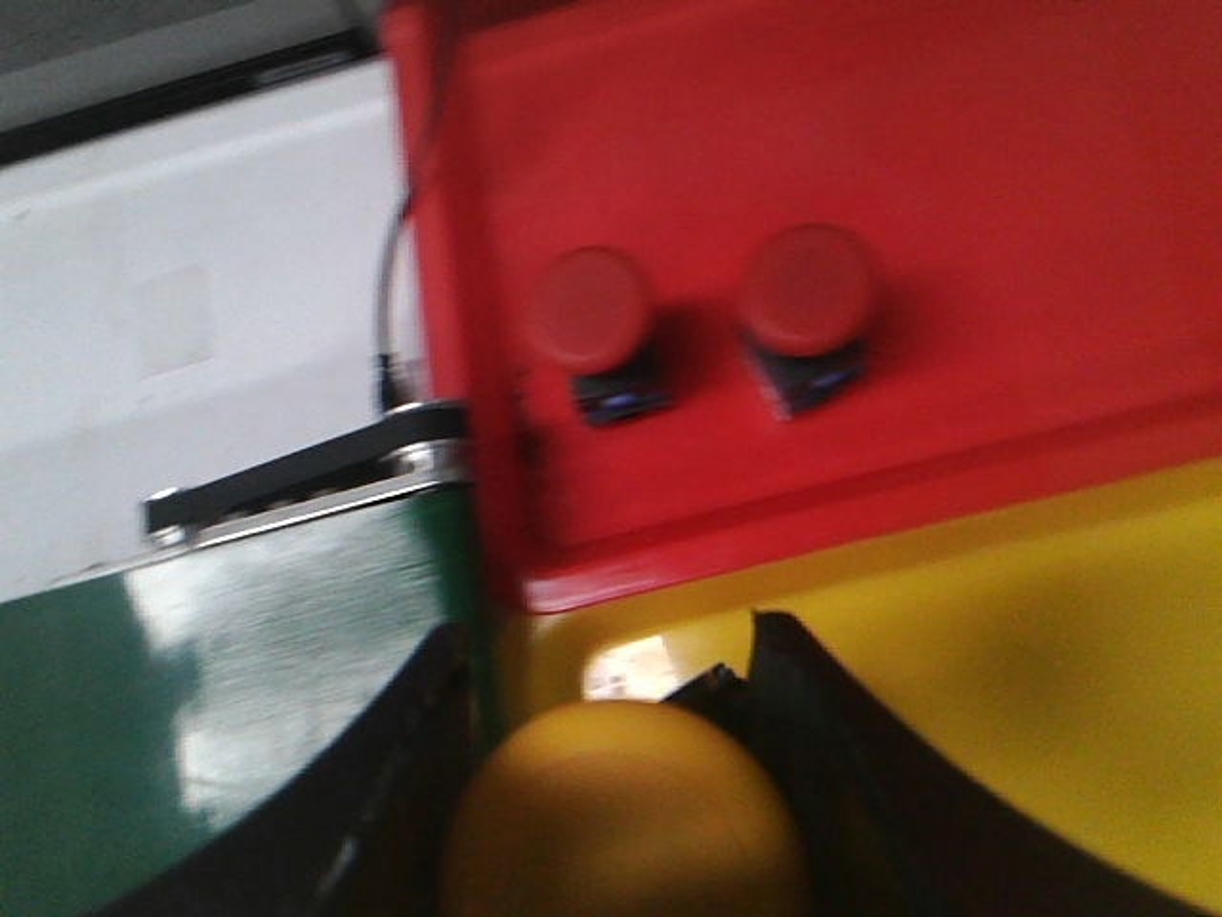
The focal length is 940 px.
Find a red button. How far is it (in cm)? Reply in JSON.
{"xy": [812, 285], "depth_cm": 26.0}
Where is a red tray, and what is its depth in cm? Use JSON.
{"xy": [1020, 153], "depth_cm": 34.1}
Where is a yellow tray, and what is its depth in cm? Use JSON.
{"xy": [1041, 639], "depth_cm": 30.4}
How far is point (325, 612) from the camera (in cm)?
26.8
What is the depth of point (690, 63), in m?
0.367
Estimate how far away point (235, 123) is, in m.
0.390
